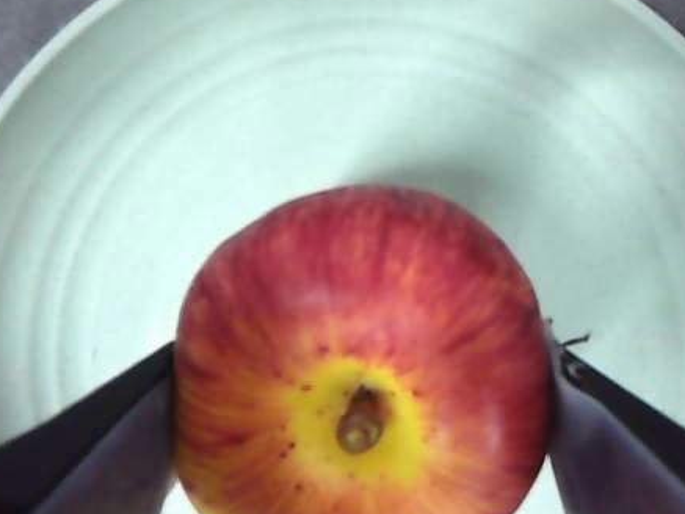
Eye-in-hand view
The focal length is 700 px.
Operator: What is the distance between the point at (83, 133) and the point at (262, 5), measured point to point, in millimeters? A rough figure will do. Tell me briefly.
Robot: Roughly 51 millimeters in a straight line.
Operator: What's the distance from my viewpoint to the point at (574, 201), in millimeters? A rough figure will do. Tell me briefly.
Robot: Roughly 170 millimeters from the viewpoint.
Operator: Estimate the camera's range to the point at (483, 5). (in millimeters) A rough figure will do. Tell me briefly.
Robot: 159 millimeters, roughly.
Operator: Checking: how far is the point at (262, 5) from my camera right now, in millimeters? A rough figure will do. Tell me briefly.
Robot: I'd estimate 162 millimeters.
Operator: Say which is more distant from the camera: the point at (250, 394) or the point at (623, 210). Tell me briefly.
Robot: Probably the point at (623, 210).
